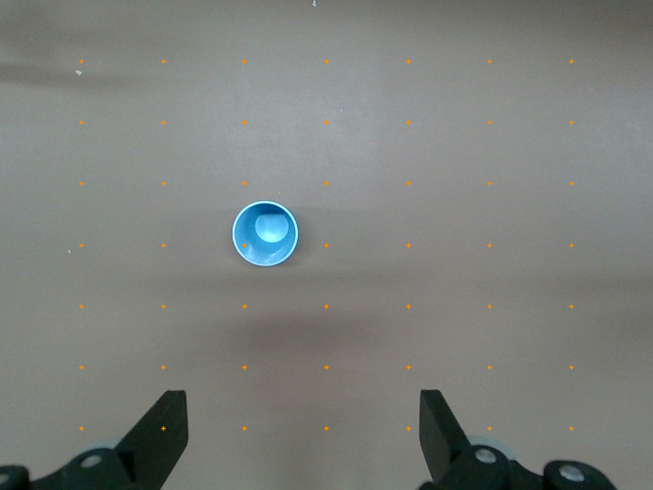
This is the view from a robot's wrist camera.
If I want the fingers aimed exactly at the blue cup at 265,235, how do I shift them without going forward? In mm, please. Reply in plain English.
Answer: Move the gripper 84 mm left and 46 mm up.
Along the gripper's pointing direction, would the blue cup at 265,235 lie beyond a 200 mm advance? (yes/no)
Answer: yes
